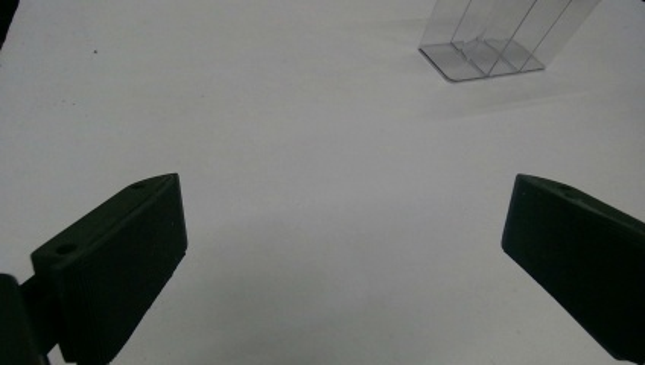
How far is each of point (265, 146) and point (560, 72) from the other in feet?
1.05

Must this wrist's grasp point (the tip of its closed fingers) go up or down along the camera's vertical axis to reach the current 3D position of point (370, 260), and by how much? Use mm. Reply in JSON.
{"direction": "down", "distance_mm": 35}

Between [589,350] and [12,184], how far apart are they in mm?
316

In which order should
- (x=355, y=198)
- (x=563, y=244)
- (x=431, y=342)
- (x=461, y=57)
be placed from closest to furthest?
(x=563, y=244) < (x=431, y=342) < (x=355, y=198) < (x=461, y=57)

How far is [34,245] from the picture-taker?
0.16 m

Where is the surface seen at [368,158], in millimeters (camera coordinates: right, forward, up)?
(32, 227, 16)

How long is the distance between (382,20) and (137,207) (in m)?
0.35

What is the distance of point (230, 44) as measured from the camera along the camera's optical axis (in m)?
0.28

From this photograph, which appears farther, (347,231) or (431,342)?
(347,231)

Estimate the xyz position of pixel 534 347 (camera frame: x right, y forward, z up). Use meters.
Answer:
(0.107, 0.166, -0.083)

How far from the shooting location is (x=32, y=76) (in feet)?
0.74

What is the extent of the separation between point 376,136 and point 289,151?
6.6 cm

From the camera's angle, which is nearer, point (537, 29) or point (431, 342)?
point (431, 342)

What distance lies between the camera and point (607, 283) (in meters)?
0.07

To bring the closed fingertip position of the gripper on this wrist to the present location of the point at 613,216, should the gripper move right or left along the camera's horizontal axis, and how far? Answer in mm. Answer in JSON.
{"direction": "right", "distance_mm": 49}

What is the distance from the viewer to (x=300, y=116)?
24.2 centimetres

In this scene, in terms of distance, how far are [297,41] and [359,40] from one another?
6.2 cm

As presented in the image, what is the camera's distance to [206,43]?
0.28 m

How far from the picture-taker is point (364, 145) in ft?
0.77

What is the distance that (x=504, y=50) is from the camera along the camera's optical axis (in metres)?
0.29

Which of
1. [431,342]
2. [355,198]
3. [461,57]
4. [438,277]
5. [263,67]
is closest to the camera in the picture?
[431,342]

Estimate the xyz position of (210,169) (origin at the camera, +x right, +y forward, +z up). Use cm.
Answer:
(-6.9, 20.2, 0.8)

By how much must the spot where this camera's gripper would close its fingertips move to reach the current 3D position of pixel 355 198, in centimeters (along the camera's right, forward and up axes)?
(1.0, 9.1, -0.2)

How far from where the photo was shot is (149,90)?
236 millimetres

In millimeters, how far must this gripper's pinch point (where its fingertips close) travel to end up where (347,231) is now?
79

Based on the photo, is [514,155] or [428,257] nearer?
[428,257]

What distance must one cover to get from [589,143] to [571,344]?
0.597ft
